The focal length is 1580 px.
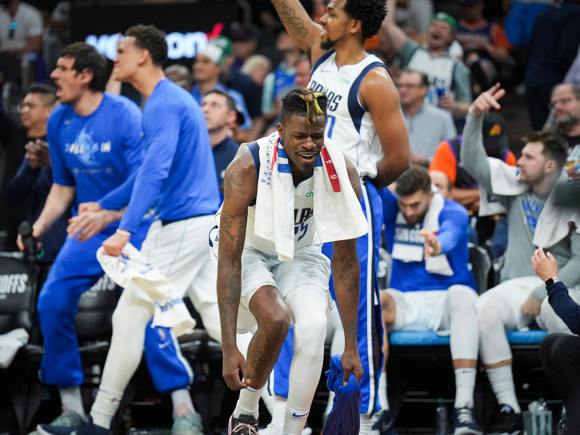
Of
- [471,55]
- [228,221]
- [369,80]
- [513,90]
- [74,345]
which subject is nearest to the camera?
[228,221]

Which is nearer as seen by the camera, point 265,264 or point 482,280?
point 265,264

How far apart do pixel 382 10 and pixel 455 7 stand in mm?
13468

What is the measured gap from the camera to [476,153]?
37.4 feet

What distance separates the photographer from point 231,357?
7.18 meters

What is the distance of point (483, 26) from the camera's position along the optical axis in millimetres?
20818

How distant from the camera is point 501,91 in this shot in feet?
34.7

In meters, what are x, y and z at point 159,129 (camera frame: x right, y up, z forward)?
(-0.85, 0.57, 10.26)

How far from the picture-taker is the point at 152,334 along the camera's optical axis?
10522 mm

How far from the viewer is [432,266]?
442 inches

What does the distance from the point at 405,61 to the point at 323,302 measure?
10.8m

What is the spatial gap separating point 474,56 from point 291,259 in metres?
11.2

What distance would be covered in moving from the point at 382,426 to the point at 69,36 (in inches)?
469

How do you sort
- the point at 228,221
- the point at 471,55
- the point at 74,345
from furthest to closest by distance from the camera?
the point at 471,55 > the point at 74,345 > the point at 228,221

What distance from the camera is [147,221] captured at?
435 inches

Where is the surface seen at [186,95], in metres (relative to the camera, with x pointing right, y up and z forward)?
(-0.71, 0.83, 10.76)

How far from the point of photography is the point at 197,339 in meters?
11.4

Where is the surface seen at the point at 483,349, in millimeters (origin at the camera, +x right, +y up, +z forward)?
(1267, -864, 10354)

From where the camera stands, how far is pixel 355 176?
25.4 feet

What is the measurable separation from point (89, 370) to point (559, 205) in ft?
27.0

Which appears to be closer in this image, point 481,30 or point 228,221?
point 228,221

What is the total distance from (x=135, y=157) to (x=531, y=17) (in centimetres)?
963

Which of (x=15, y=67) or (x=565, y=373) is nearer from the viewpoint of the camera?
(x=565, y=373)
